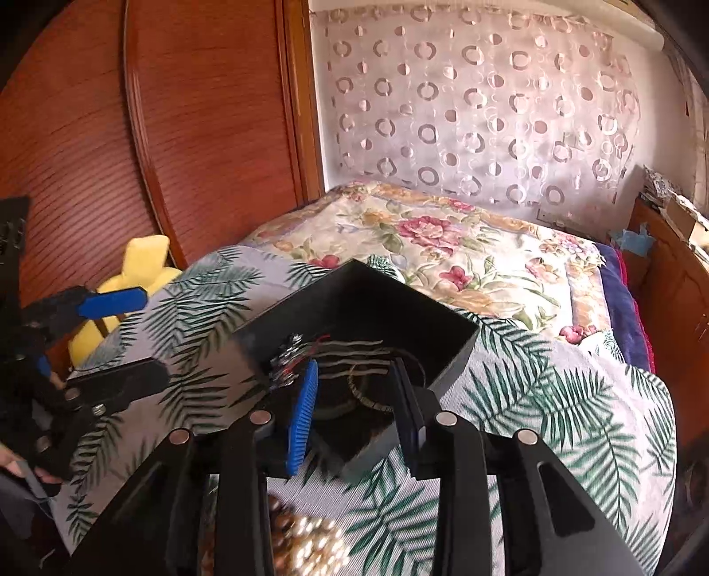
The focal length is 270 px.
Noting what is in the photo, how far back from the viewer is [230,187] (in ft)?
2.997

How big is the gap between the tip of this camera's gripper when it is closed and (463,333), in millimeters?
90

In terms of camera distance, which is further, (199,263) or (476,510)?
(199,263)

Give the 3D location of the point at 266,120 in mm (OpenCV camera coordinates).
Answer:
(-365, -754, 931)

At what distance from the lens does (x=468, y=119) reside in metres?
1.398

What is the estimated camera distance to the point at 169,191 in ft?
2.270

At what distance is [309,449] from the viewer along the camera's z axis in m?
0.170

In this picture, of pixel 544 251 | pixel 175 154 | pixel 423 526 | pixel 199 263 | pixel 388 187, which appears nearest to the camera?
pixel 423 526

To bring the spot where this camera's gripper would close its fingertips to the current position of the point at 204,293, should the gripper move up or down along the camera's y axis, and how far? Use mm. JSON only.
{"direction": "up", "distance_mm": 43}

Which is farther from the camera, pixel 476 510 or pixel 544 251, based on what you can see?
pixel 544 251

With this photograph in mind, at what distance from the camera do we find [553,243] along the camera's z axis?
898 mm

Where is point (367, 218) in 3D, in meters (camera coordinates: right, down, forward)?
(0.056, -0.327, 1.080)

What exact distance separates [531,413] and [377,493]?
5.23 inches

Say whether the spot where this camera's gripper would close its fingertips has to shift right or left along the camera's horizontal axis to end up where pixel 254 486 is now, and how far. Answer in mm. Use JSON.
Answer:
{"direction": "left", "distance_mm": 24}

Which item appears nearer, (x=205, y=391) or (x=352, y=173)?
(x=205, y=391)

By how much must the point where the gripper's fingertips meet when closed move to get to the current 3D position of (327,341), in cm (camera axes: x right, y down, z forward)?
(-2.3, 0.0, 10.0)

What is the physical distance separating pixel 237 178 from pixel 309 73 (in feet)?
4.686

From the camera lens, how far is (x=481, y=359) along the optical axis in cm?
21.6

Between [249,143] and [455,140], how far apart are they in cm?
135.1

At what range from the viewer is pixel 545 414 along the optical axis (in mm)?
164

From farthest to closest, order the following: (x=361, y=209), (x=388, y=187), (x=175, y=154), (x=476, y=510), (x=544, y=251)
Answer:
(x=388, y=187) → (x=361, y=209) → (x=544, y=251) → (x=175, y=154) → (x=476, y=510)

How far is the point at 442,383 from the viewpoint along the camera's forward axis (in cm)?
16.0

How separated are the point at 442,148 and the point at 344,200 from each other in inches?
39.39

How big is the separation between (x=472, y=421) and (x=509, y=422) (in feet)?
0.101

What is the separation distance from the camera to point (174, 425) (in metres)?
0.182

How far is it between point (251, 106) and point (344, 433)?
45.64 inches

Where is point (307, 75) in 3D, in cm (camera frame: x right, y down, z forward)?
(-35.3, -170.7, 154.9)
